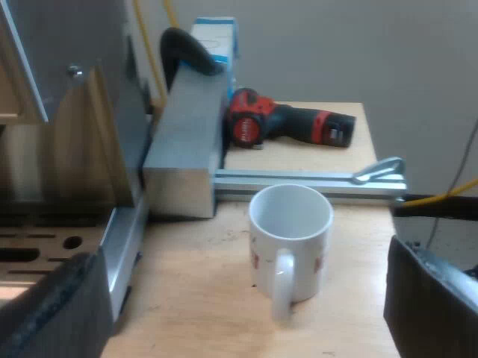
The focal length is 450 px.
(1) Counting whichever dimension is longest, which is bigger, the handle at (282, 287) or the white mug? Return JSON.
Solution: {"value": "white mug"}
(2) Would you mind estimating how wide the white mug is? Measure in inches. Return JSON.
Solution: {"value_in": 2.9}
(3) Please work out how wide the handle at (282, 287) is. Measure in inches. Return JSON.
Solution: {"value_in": 0.7}
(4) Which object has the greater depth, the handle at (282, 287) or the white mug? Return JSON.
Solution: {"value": "white mug"}
